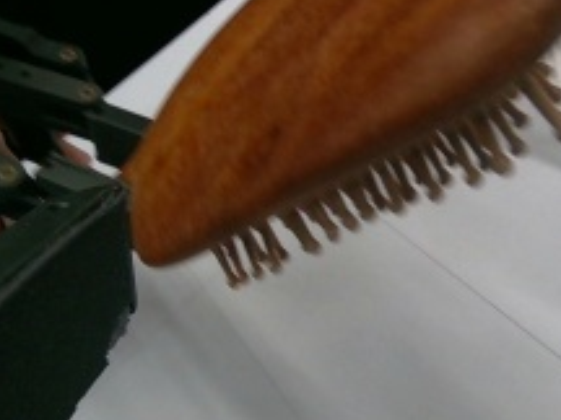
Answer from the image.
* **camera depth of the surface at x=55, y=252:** 7cm.
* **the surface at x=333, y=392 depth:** 25cm.
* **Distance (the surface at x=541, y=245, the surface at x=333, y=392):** 11cm.
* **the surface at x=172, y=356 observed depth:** 31cm.
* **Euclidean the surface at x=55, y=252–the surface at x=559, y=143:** 25cm.
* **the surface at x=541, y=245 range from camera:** 24cm.
